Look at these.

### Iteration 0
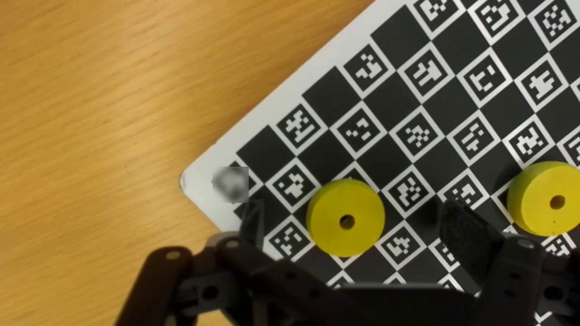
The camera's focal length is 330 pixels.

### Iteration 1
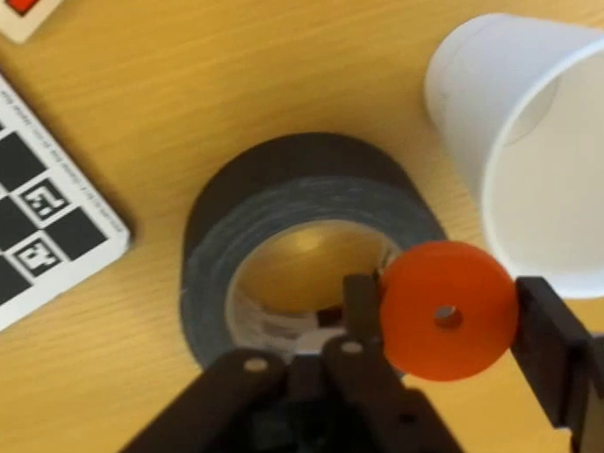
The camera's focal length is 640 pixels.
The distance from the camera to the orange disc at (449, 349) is 16.3cm.
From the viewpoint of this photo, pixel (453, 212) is 31.9cm away.
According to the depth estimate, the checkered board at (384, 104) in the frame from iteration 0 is 15.4cm from the camera.
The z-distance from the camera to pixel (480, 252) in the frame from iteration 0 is 12.8cm.
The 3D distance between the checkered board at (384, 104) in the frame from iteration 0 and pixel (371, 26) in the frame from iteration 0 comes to 3.5cm.
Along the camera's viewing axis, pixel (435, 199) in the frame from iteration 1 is 31.4cm out.
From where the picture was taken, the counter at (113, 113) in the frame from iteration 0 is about 16.7cm away.
